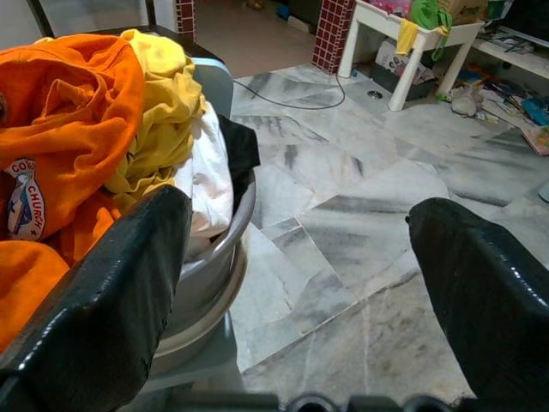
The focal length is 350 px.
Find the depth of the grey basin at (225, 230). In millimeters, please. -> 364 millimeters.
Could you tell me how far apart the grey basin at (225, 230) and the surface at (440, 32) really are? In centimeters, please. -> 161.5 centimeters.
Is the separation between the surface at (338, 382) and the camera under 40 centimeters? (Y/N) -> N.
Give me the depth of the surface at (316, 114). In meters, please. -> 1.626 meters.
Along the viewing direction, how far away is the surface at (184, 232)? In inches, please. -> 3.8 inches.
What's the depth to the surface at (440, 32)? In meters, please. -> 1.516 meters.
